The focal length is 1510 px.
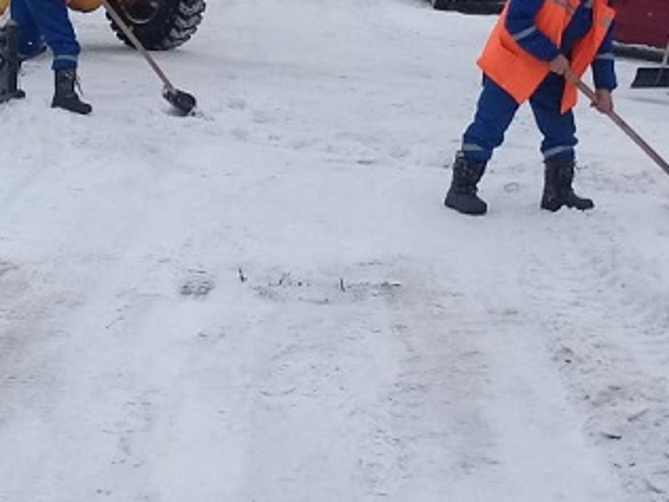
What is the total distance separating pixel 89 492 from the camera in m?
4.64

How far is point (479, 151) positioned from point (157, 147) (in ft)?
8.47

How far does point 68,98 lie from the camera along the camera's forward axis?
36.2 feet

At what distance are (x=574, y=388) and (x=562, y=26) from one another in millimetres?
3250

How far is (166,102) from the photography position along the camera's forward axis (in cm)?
1186

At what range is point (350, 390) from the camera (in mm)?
5655

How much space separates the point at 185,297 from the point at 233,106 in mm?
5378

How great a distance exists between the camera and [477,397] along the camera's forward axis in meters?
5.66

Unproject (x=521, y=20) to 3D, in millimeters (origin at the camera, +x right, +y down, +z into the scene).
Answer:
(1032, -1271, 8324)

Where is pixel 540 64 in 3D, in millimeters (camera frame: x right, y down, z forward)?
(1147, -1037, 8419)

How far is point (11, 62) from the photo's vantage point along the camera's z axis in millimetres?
11018

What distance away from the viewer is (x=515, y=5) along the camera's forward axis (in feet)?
27.3

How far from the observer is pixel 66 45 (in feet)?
36.1

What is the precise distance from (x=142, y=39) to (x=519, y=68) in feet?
25.2

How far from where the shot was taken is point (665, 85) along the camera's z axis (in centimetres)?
1445

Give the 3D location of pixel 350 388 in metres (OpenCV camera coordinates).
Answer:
(0.06, 0.51, 5.68)
